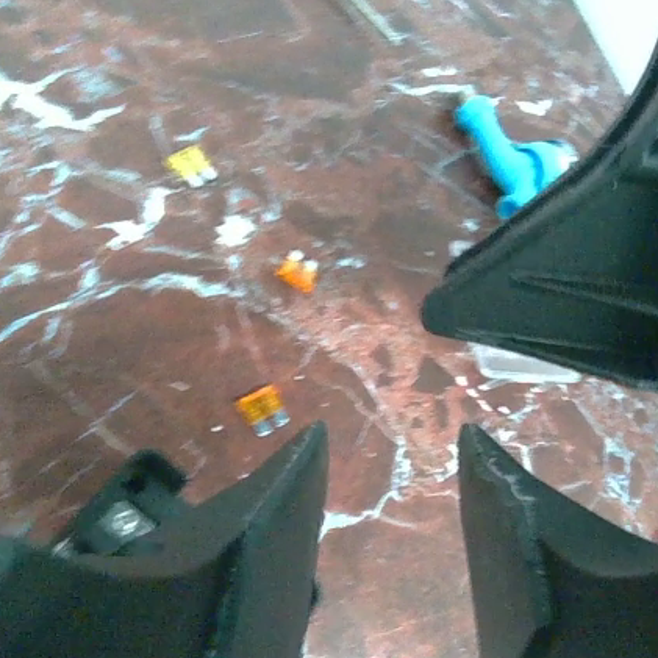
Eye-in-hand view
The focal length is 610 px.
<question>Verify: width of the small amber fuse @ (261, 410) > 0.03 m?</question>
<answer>no</answer>
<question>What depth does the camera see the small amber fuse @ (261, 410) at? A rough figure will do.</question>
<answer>27 cm</answer>
